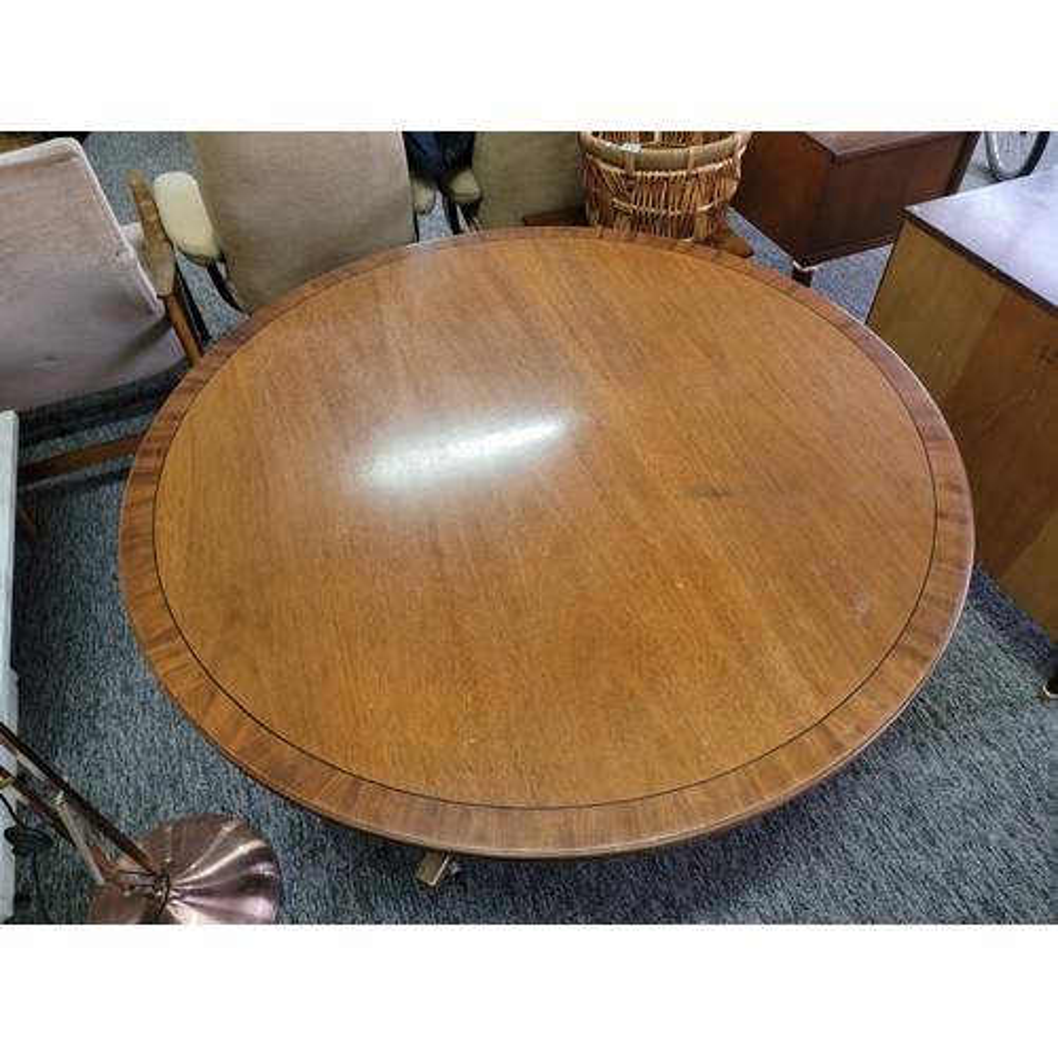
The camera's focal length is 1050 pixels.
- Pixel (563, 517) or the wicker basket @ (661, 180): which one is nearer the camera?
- pixel (563, 517)
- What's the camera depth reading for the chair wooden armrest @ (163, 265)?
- 2.21 m
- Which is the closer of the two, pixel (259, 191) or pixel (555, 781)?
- pixel (555, 781)
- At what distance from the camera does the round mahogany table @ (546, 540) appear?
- 1.50 m
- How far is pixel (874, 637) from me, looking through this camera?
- 1.40 m
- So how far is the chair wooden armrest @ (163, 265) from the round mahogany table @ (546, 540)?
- 1.20 m
